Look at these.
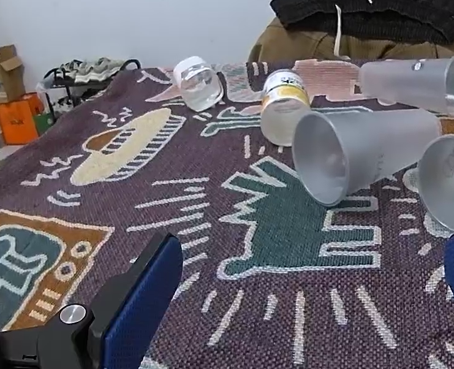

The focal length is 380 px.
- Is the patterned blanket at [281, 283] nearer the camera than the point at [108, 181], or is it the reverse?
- The patterned blanket at [281, 283]
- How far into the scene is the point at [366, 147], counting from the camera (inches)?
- 12.2 inches
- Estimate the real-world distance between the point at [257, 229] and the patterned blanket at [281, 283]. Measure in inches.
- 2.7 inches
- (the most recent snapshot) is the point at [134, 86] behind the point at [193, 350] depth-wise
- Yes
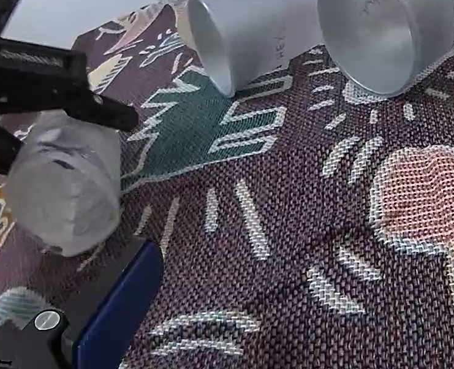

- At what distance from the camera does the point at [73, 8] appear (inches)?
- 80.0 inches
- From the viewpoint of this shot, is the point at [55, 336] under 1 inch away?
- No
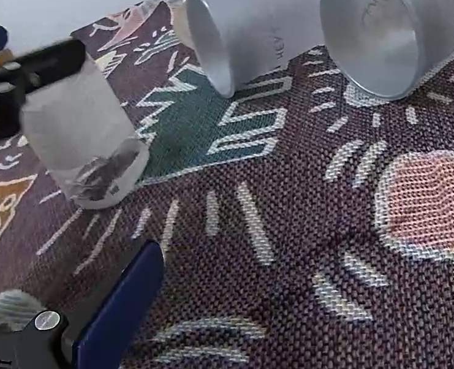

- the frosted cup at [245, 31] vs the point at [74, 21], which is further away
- The point at [74, 21]
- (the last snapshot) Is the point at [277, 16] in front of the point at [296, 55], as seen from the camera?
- Yes
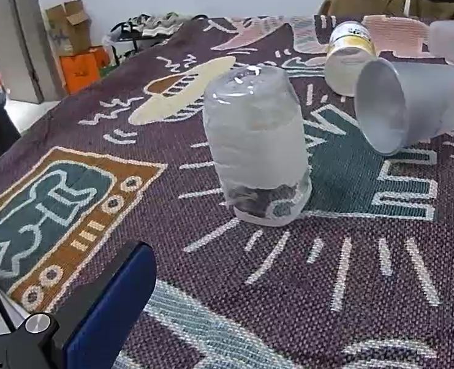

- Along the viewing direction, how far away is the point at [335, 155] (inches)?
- 13.2 inches
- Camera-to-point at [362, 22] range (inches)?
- 21.7 inches
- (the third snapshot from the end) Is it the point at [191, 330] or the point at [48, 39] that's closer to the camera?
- The point at [191, 330]
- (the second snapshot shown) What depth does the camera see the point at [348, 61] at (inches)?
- 9.3 inches
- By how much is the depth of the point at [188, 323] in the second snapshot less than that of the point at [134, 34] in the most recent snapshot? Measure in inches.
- 75.0 inches
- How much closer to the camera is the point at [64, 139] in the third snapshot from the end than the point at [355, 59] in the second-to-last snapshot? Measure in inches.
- 1.2 inches
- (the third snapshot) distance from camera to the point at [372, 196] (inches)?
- 6.5 inches
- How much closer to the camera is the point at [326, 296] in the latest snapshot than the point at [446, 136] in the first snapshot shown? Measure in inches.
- 1.5 inches
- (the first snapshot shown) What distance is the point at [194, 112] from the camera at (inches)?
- 23.2 inches
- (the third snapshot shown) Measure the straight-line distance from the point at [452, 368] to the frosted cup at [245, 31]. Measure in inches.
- 9.1 inches
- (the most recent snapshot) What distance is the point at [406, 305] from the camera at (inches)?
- 7.9 inches
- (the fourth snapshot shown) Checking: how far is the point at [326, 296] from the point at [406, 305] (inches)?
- 1.9 inches
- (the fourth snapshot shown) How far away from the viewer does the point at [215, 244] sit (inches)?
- 11.1 inches
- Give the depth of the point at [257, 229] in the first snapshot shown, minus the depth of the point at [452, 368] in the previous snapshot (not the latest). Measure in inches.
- 9.3 inches
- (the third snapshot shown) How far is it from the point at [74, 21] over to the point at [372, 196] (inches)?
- 94.1 inches
